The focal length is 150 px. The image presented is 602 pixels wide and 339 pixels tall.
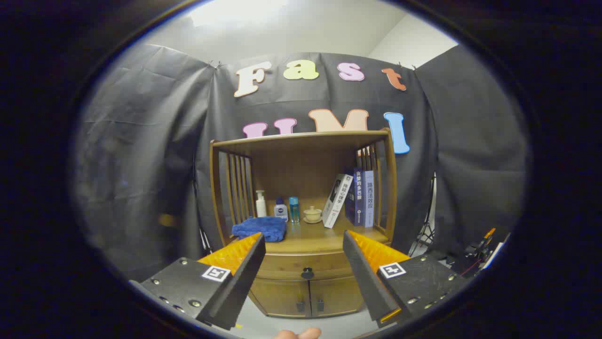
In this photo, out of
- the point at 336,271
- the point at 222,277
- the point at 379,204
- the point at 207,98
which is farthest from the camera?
the point at 207,98

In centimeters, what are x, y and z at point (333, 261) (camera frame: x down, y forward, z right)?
(30.2, 40.0, 9.0)

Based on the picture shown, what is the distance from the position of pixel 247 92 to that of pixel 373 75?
2.993 feet

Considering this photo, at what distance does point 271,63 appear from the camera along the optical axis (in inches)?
31.31

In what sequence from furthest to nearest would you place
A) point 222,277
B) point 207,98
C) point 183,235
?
point 207,98
point 183,235
point 222,277

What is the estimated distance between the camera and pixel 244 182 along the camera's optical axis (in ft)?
2.181

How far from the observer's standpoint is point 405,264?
6.2cm

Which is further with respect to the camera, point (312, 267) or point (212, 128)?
point (212, 128)

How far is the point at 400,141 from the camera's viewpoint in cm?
82.2

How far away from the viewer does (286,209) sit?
0.696 metres

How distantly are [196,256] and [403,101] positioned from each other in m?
1.879

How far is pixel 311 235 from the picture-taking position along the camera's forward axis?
0.528 m

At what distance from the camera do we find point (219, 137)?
0.795 m

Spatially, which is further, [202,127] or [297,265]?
[202,127]

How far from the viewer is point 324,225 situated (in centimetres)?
59.8

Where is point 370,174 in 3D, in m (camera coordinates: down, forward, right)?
(-0.006, 0.547, 0.253)

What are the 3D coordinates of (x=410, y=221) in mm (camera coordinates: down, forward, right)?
(375, 878, 771)

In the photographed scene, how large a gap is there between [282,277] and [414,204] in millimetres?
967

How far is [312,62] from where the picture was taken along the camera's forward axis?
0.801 metres

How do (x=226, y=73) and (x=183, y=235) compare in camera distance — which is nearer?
(x=183, y=235)

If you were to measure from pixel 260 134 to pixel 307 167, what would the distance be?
1.128 ft

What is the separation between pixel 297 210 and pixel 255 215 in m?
0.219

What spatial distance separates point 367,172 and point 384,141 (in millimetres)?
157
